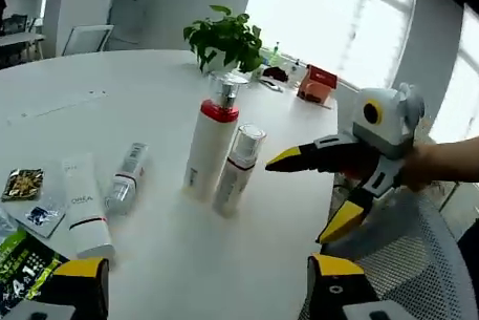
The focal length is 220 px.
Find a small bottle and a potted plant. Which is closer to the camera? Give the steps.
Small bottle: at (240, 164), depth: about 24.5 cm
Potted plant: at (223, 44), depth: about 83.7 cm
Compare the depths: 24.5 < 83.7
Closer to the camera: small bottle
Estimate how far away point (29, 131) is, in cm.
32.3
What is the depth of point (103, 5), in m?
2.163
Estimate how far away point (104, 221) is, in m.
0.205
